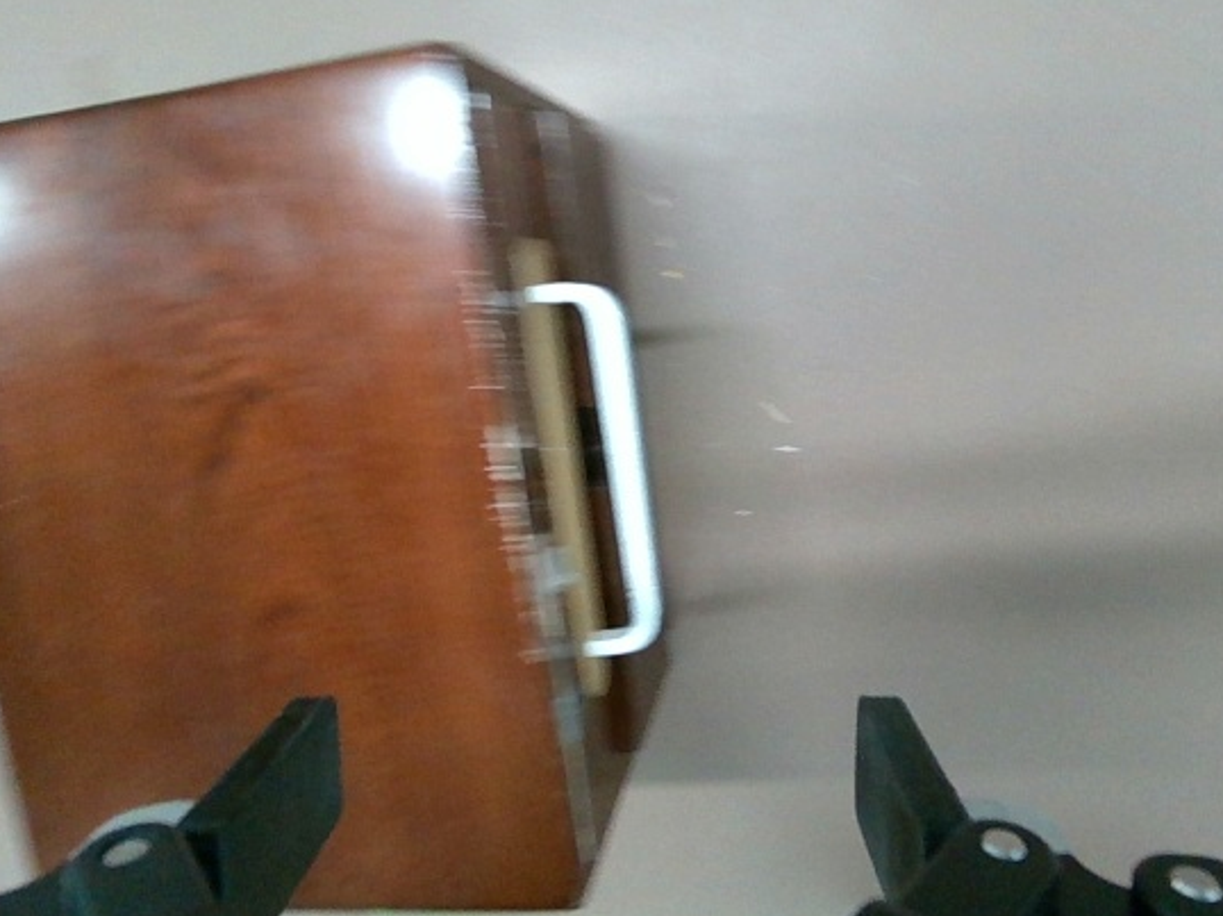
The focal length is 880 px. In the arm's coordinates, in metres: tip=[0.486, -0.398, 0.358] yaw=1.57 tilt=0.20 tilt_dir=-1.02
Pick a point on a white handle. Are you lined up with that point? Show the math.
White handle: pixel (610, 353)
Going straight down, the gripper lands at: (742, 374)
Error right in the image ≈ -0.045 m
Error up in the image ≈ 0.036 m
Image right, in the arm's axes = (cos(yaw), sin(yaw)) = (cos(1.57), sin(1.57)) = (0.001, 1.000)
Image up, in the arm's axes = (-sin(yaw), cos(yaw)) = (-1.000, 0.001)
Move = error right × image right + error up × image up = -0.045 × (0.001, 1.000) + 0.036 × (-1.000, 0.001) = (-0.036, -0.045) m
Target = tip + move = (0.486, -0.398) + (-0.036, -0.045) = (0.450, -0.443) m
Length of the move = √((-0.036)² + (-0.045)²) = 0.058 m
Lined up (within 0.02 m)? 0.058 ≥ 0.02, so no
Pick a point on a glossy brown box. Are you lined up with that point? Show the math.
Glossy brown box: pixel (226, 371)
Going straight down, the gripper lands at: (742, 374)
Error right in the image ≈ -0.187 m
Error up in the image ≈ 0.036 m
Image right, in the arm's axes = (cos(yaw), sin(yaw)) = (cos(1.57), sin(1.57)) = (0.001, 1.000)
Image up, in the arm's axes = (-sin(yaw), cos(yaw)) = (-1.000, 0.001)
Move = error right × image right + error up × image up = -0.187 × (0.001, 1.000) + 0.036 × (-1.000, 0.001) = (-0.036, -0.187) m
Target = tip + move = (0.486, -0.398) + (-0.036, -0.187) = (0.450, -0.585) m
Length of the move = √((-0.036)² + (-0.187)²) = 0.190 m
Lined up (within 0.02 m)? 0.190 ≥ 0.02, so no
